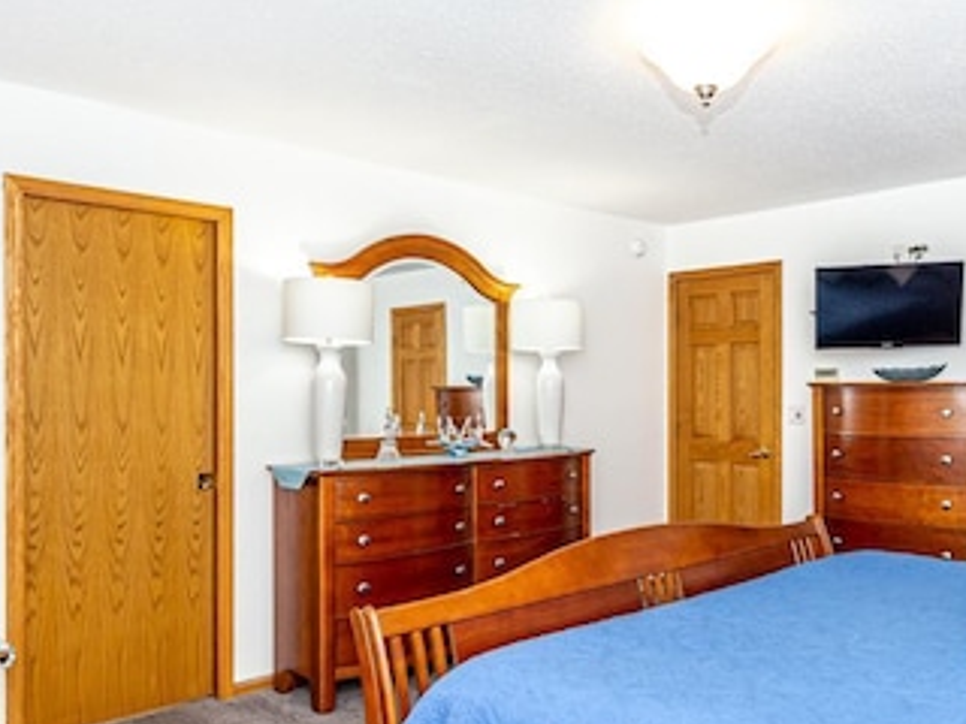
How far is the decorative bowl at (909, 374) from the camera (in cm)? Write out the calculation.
Opposite edges: (873, 374), (945, 369)
Physical size ≈ 35.3 cm
Apparent size = √((945 − 873)² + (374 − 369)²) = 72 px
Focal length ≈ 960 px
Depth = focal length × physical size / apparent size = 960 × 35.3 / 72 = 470.7 cm
